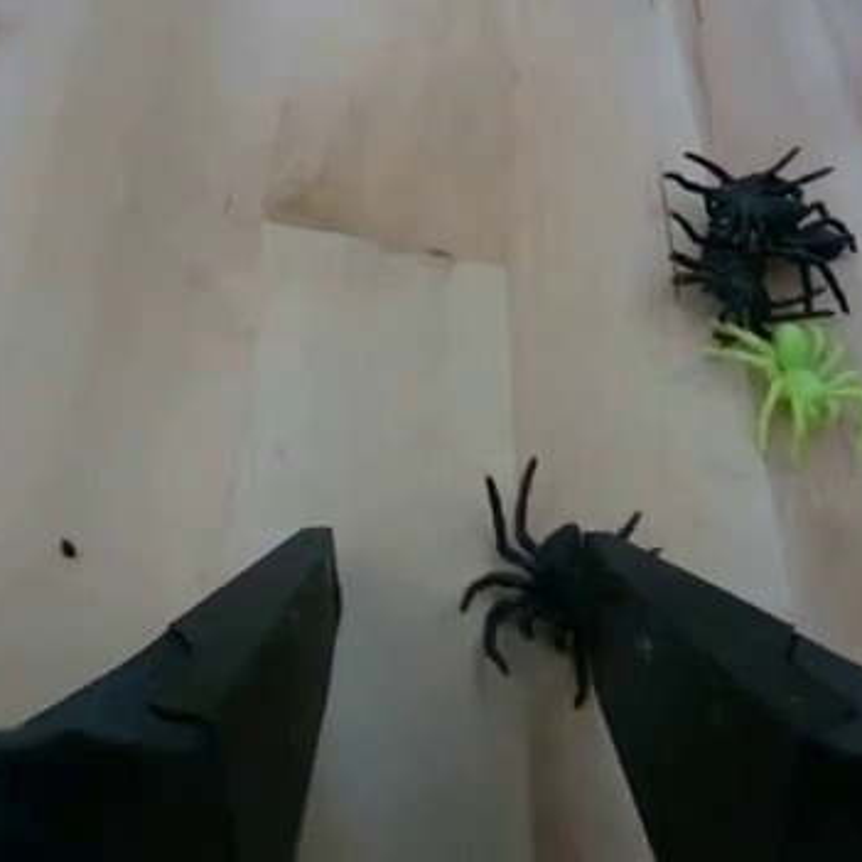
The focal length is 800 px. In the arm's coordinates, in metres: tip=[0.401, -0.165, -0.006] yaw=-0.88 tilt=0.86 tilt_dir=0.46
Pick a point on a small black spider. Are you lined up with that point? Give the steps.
Small black spider: at (543, 595)
Where the gripper would land if it went straight down: (455, 568)
Gap right in the picture ≈ 0.013 m
Gap up in the picture ≈ -0.003 m
Picture right, in the arm's axes = (cos(yaw), sin(yaw)) = (cos(-0.88), sin(-0.88)) = (0.637, -0.771)
Picture up, in the arm's axes = (-sin(yaw), cos(yaw)) = (0.771, 0.637)
Move = gap right × picture right + gap up × picture up = 0.013 × (0.637, -0.771) + (-0.003) × (0.771, 0.637) = (0.006, -0.012) m
New position = tip + move = (0.401, -0.165) + (0.006, -0.012) = (0.407, -0.177) m
Length of the move = √(0.006² + (-0.012)²) = 0.013 m
Lined up (within 0.02 m)? 0.013 < 0.02, so yes
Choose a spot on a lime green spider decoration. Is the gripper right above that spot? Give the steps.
Lime green spider decoration: at (796, 357)
Where the gripper would land if it went straight down: (455, 568)
Gap right in the picture ≈ 0.063 m
Gap up in the picture ≈ 0.041 m
Picture right, in the arm's axes = (cos(yaw), sin(yaw)) = (cos(-0.88), sin(-0.88)) = (0.637, -0.771)
Picture up, in the arm's axes = (-sin(yaw), cos(yaw)) = (0.771, 0.637)
Move = gap right × picture right + gap up × picture up = 0.063 × (0.637, -0.771) + 0.041 × (0.771, 0.637) = (0.072, -0.022) m
New position = tip + move = (0.401, -0.165) + (0.072, -0.022) = (0.473, -0.187) m
Length of the move = √(0.072² + (-0.022)²) = 0.075 m
Lined up (within 0.02 m)? 0.075 ≥ 0.02, so no
